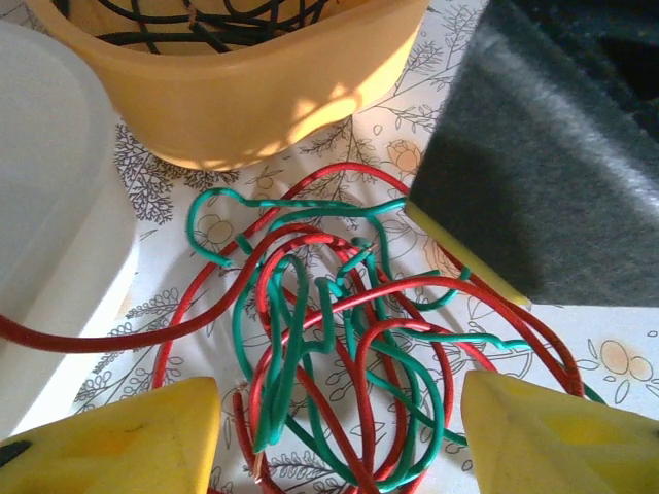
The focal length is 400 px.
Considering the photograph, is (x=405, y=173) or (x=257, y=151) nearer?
(x=257, y=151)

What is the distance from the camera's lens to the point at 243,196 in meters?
0.17

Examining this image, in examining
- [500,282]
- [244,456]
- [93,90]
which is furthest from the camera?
[244,456]

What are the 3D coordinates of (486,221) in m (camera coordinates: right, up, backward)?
(0.028, 0.005, -0.073)

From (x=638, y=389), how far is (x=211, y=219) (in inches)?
6.91

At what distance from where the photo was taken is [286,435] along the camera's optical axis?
0.422 feet

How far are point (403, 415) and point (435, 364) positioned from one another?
0.02 meters

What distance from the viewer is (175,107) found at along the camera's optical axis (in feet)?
0.41

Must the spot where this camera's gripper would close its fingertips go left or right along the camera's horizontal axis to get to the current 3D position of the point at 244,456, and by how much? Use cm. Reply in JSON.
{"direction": "left", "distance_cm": 2.9}

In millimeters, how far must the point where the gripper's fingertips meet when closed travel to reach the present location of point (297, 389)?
47

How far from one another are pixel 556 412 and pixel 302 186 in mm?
127

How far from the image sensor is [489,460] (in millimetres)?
79

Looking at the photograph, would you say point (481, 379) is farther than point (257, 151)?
No

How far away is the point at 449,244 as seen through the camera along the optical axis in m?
0.08

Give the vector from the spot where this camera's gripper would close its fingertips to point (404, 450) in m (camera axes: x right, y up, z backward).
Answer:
(0.020, -0.029, -0.031)

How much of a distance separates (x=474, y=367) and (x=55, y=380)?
5.17 inches

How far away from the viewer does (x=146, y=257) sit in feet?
0.51

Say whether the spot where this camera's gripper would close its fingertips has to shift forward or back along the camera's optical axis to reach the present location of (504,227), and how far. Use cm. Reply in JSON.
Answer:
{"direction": "back", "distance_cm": 2.2}

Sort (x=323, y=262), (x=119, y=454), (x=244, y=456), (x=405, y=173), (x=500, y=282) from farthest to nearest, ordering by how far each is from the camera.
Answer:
(x=405, y=173)
(x=323, y=262)
(x=244, y=456)
(x=500, y=282)
(x=119, y=454)

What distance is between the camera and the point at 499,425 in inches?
2.88

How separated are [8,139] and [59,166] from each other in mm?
19

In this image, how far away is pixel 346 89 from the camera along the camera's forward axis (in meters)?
0.17

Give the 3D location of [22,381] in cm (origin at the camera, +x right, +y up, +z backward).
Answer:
(-6.9, -3.0, -8.8)

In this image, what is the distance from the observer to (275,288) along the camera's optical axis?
134 millimetres

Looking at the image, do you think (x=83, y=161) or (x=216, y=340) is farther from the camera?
(x=216, y=340)

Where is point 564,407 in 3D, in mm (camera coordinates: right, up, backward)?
(42, -29, -71)

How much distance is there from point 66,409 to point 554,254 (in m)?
0.14
